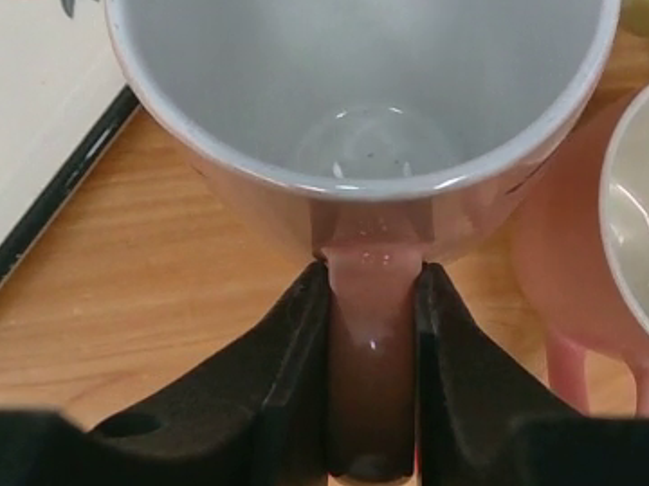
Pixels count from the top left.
In three-dimensional space, how far apart are the point at (581, 328) and the point at (624, 434)?
approximately 19.4 cm
How far from the camera would you say the point at (601, 294) is?
approximately 18.6 cm
From the viewpoint of this shot, is the point at (438, 20) under 30 cm away?
yes
the depth at the point at (437, 110)?
approximately 17.1 cm
I'd like to know how much farther the point at (300, 445) is than the point at (624, 434) from where the camera is.
approximately 5.6 cm
